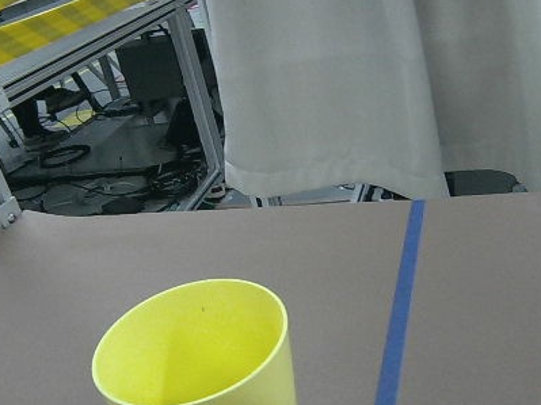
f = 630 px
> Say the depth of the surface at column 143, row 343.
Approx. 11.1 in.
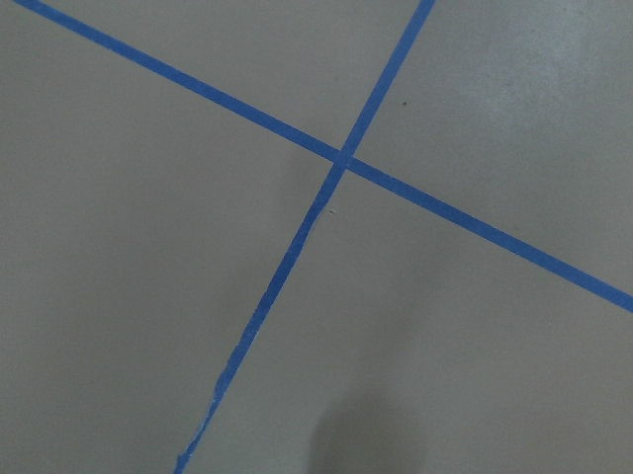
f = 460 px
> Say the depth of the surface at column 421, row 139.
Approx. 13.1 in.
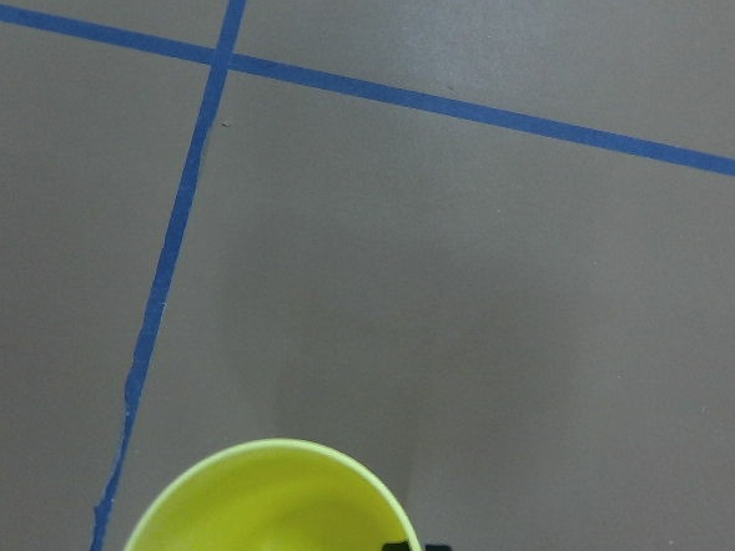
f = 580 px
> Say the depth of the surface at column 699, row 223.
Approx. 13.0 in.
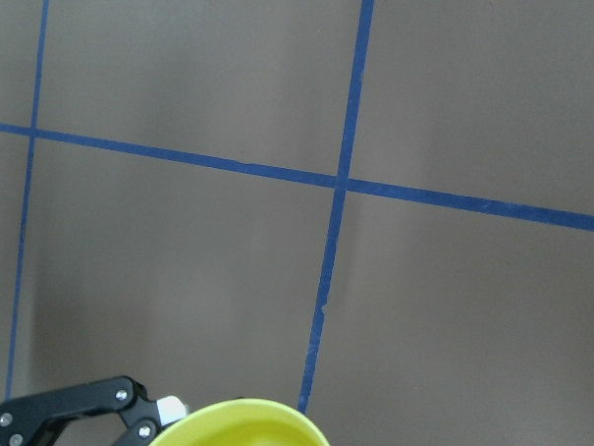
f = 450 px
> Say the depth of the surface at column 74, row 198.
Approx. 20.0 in.
